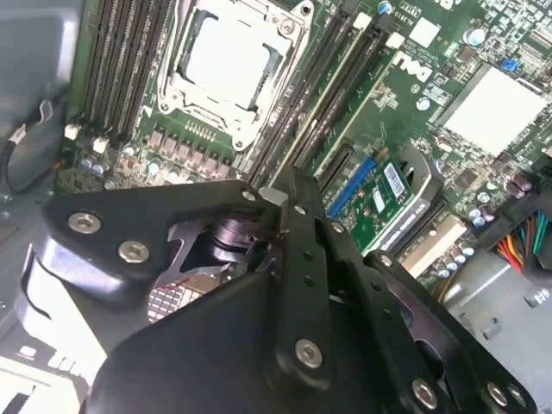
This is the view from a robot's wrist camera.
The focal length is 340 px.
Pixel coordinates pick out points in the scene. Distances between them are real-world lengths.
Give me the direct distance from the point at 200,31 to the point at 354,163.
around 0.132 meters
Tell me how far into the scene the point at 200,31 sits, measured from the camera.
around 0.199 meters
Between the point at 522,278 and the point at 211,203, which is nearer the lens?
the point at 211,203
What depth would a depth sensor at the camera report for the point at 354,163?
around 0.244 meters
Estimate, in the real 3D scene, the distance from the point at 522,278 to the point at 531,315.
around 0.026 meters
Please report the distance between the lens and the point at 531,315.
around 0.217 meters
